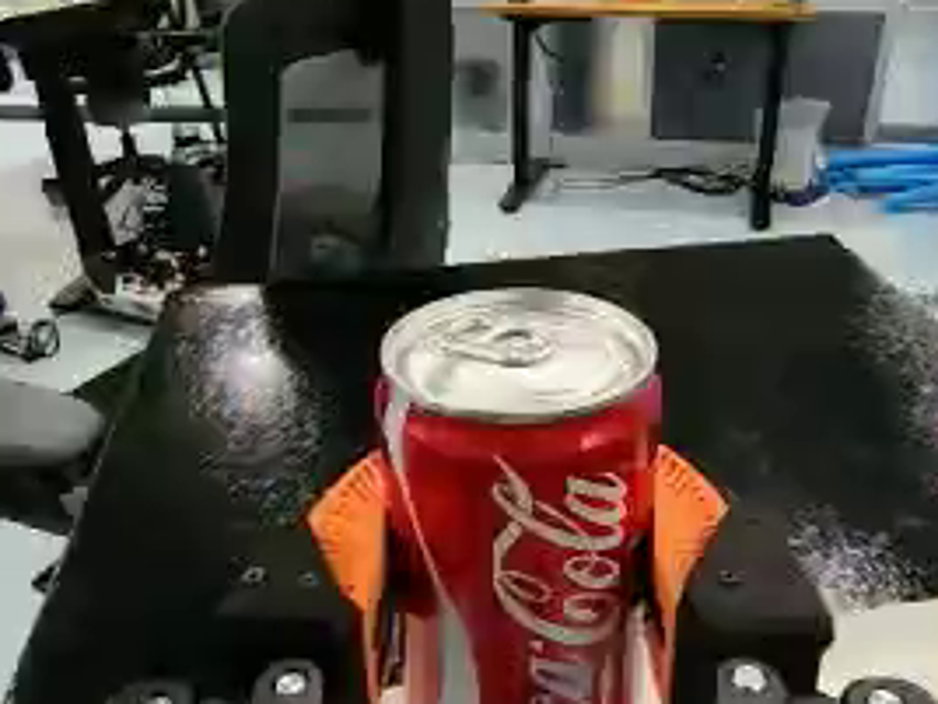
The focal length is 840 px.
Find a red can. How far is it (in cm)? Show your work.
Position in the image: (523, 390)
Edge pixels: (400, 548), (635, 548)
Size in the image = 635 - 400 = 235 px
Real size ≈ 4.7 cm
Depth = focal length · real size / size in the image = 840 · 4.7 / 235 = 16.8 cm
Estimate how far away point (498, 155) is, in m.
3.514
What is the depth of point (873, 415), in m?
0.410
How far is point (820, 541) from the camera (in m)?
0.332
